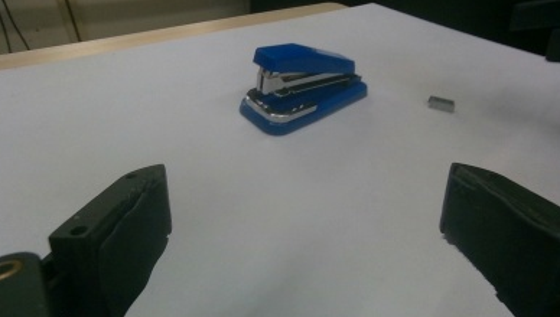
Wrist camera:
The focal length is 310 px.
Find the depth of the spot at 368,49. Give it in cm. 43.0 cm
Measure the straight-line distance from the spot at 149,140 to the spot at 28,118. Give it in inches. 4.1 in
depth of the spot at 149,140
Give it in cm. 24.1 cm
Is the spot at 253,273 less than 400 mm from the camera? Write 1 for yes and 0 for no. 1
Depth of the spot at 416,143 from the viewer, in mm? 274 mm
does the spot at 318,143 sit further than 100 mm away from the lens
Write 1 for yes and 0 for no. 1
